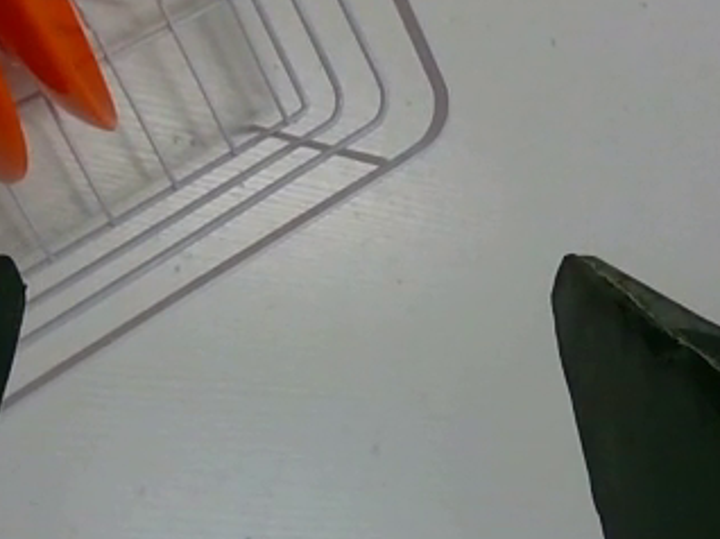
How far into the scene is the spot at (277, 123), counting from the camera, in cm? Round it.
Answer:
41 cm
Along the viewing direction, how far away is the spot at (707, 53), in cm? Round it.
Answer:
54 cm
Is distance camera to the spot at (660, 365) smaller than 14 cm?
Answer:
yes
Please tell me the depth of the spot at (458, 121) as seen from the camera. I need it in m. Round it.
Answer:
0.46 m
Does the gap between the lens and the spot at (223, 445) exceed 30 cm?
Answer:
yes
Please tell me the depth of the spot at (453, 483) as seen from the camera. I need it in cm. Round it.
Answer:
49 cm
